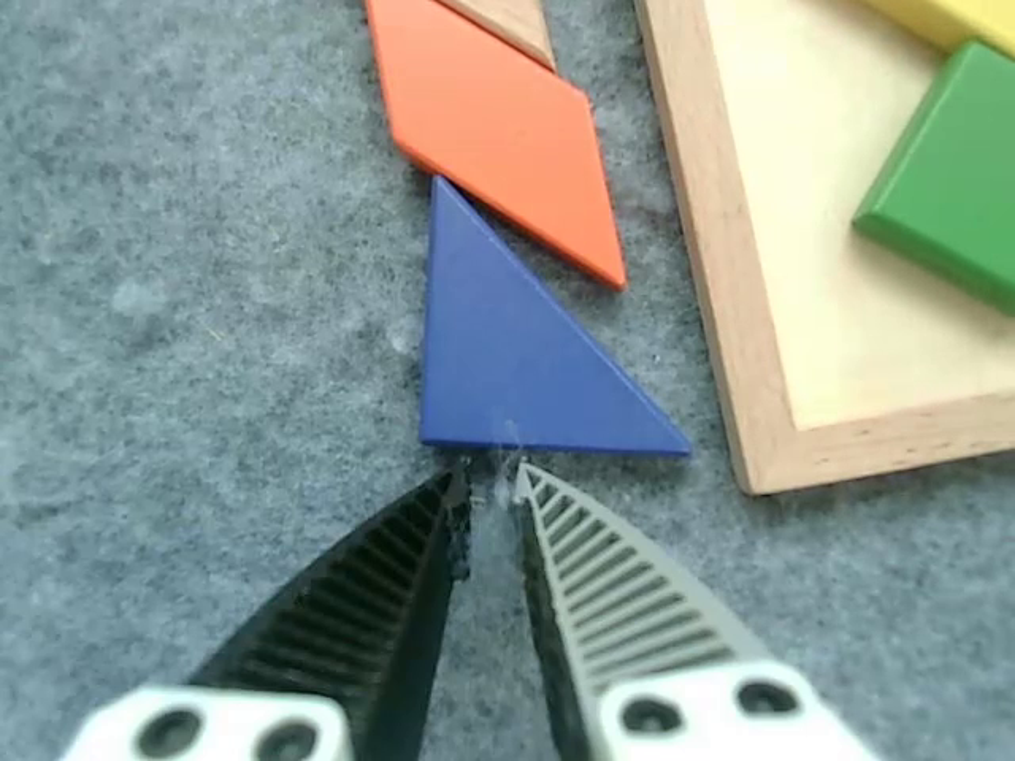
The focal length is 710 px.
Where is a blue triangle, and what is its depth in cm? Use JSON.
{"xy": [516, 376], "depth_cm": 12.3}
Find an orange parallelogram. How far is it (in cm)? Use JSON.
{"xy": [487, 119], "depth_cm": 12.6}
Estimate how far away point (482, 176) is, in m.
0.125
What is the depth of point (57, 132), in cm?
13.9
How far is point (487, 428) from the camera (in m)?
0.123
